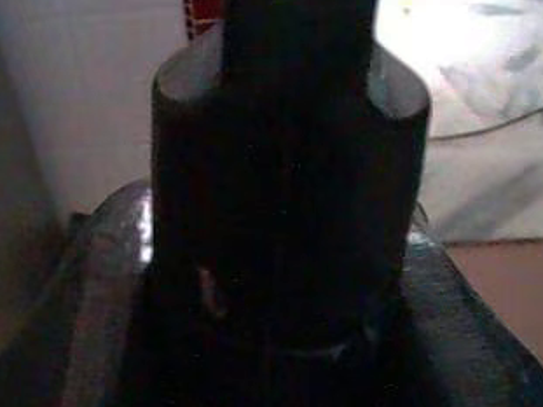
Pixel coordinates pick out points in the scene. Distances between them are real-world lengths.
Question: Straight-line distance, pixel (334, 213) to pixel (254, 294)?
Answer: approx 1.0cm

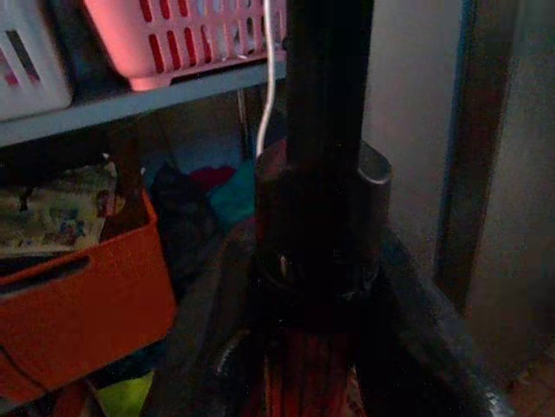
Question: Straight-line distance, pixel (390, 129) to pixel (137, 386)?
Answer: approx 57.9cm

